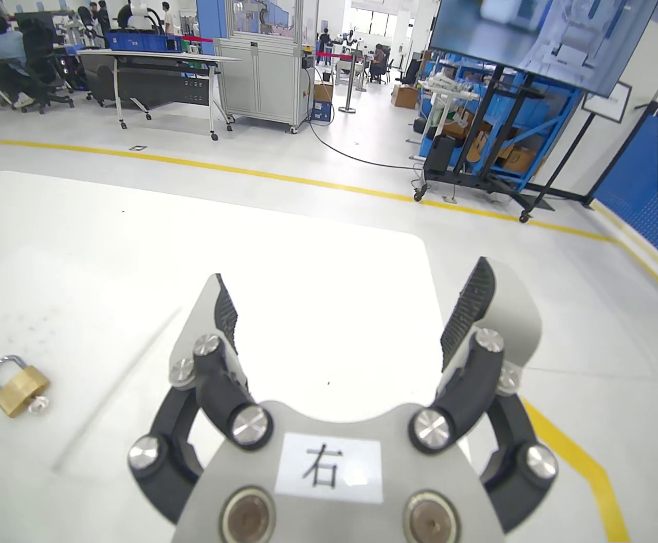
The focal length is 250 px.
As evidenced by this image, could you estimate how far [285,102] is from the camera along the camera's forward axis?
9.657 feet

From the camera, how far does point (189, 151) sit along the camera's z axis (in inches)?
90.45

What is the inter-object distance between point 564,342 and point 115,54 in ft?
13.459

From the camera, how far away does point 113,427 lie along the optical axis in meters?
0.216

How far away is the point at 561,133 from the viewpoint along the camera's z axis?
6.983 feet

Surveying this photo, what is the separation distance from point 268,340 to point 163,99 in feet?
11.265

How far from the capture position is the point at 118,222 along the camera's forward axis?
0.416 m

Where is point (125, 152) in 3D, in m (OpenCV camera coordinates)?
(-1.948, -0.968, 2.129)

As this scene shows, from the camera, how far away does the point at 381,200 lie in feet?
6.621

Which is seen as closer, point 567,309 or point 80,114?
point 567,309

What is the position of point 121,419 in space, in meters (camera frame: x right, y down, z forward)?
(-0.214, 0.161, 0.221)

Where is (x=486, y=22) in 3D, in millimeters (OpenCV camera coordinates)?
(905, -1429, 1396)

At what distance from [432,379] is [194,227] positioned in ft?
1.468

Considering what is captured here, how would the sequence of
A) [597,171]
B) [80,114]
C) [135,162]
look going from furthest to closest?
[80,114] → [597,171] → [135,162]

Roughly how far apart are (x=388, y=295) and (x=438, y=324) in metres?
0.083

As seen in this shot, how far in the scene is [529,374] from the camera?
105.6 centimetres

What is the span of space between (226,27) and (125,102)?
1.739 m

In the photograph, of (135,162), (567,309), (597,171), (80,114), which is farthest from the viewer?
(80,114)

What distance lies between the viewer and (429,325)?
357 millimetres

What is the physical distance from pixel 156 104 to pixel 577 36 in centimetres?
441.8

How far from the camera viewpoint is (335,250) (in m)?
0.439

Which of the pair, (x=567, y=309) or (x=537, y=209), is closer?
(x=567, y=309)

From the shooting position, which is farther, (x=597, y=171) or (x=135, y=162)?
(x=597, y=171)
